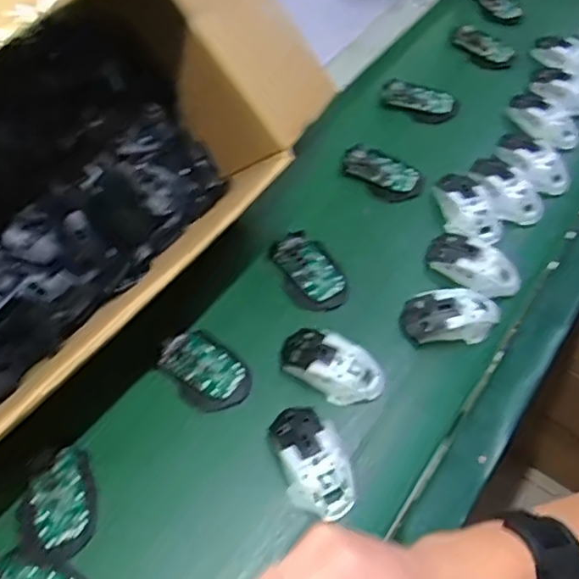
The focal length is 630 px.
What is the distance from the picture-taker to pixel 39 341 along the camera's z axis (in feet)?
1.885

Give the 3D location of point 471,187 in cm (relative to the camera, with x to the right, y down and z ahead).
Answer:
(24.2, -13.5, 81.8)

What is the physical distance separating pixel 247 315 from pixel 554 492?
3.187ft

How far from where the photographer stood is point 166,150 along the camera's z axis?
77.1cm

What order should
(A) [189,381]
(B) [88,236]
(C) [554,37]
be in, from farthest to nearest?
(C) [554,37]
(A) [189,381]
(B) [88,236]

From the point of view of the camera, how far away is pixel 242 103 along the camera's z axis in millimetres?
653

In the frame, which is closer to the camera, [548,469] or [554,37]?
[554,37]

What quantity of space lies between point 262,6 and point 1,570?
634 millimetres

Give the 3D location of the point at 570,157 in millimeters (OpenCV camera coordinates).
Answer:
(398, -188, 869)

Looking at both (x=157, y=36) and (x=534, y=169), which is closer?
(x=157, y=36)

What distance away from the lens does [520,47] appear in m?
0.995

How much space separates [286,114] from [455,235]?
10.57 inches

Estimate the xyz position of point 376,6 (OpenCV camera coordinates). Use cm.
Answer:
(15.8, -50.8, 110.4)

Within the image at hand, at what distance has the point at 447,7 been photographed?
108.0 cm

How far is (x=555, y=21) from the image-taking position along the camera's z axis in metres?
1.032

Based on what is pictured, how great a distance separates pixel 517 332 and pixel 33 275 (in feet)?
1.753

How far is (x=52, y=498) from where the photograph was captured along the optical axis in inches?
24.39

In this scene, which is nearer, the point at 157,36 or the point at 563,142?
the point at 157,36

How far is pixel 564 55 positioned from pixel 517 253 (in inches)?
14.98

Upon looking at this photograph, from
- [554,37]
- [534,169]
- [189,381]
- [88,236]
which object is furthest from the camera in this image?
[554,37]

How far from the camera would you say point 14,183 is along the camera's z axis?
2.118 feet

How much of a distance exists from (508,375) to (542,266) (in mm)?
170

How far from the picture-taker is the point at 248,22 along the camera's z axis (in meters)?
0.664
